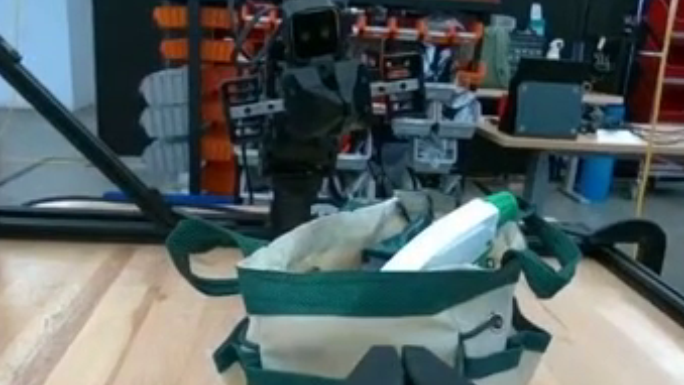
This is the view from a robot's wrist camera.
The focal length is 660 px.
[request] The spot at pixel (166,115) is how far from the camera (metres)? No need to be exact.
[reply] From the lens, the spot at pixel (166,115) is about 2.9 m away.
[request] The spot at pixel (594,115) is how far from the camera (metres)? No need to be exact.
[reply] From the lens, the spot at pixel (594,115) is about 2.6 m away.
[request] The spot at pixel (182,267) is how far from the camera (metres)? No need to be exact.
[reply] From the lens, the spot at pixel (182,267) is about 0.3 m away.
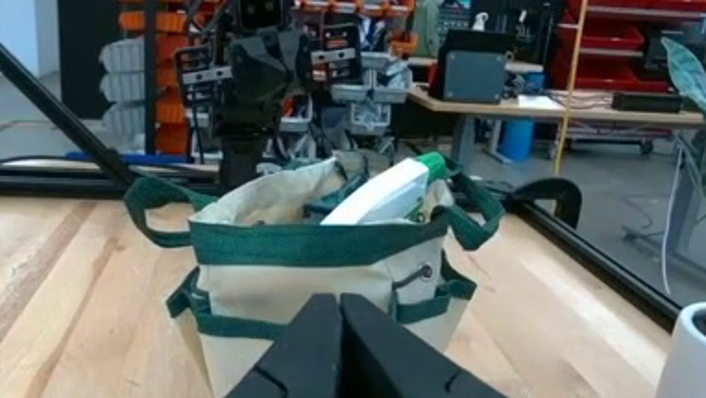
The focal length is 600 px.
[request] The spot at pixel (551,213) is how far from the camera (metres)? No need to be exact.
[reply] From the lens, the spot at pixel (551,213) is about 0.8 m away.
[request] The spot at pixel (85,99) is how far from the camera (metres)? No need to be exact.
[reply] From the lens, the spot at pixel (85,99) is about 4.0 m away.
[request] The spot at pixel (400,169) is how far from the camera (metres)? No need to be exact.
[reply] From the lens, the spot at pixel (400,169) is about 0.3 m away.
